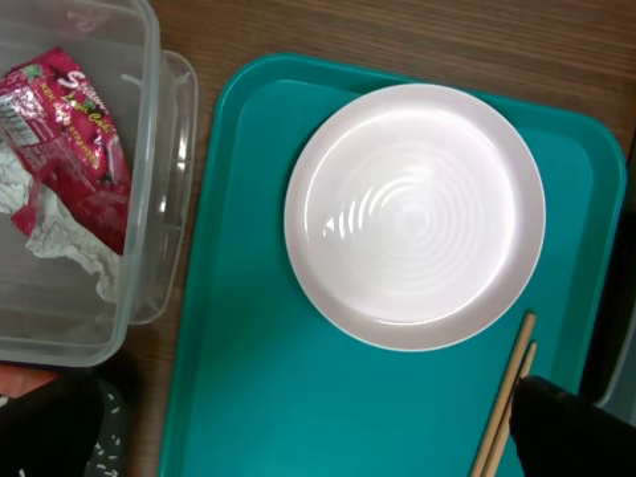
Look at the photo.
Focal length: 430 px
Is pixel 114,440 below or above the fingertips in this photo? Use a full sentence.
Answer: Pixel 114,440 appears below the fingertips in the photo.
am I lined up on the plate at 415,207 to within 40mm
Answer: no
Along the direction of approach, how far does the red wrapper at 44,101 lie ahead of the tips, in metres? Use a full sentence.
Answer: Along the gripper's pointing direction, the red wrapper at 44,101 lies ahead of the fingertips by 0.210m.
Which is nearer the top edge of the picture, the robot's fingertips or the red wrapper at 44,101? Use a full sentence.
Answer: The red wrapper at 44,101 is closer to the top edge than the robot's fingertips.
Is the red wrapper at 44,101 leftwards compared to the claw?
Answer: yes
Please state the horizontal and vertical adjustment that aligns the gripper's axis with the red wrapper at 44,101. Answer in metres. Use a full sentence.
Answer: The sideways and vertical offset from the gripper's axis to the red wrapper at 44,101 is 0.167m left and 0.032m up.
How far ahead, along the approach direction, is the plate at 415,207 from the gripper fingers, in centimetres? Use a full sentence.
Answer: For the fingertips to be even with the plate at 415,207, the arm must advance 22.4cm.
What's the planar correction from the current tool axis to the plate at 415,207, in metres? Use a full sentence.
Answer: To line the gripper up with the plate at 415,207 in its own frame, it should move 0.078m right and 0.045m down.
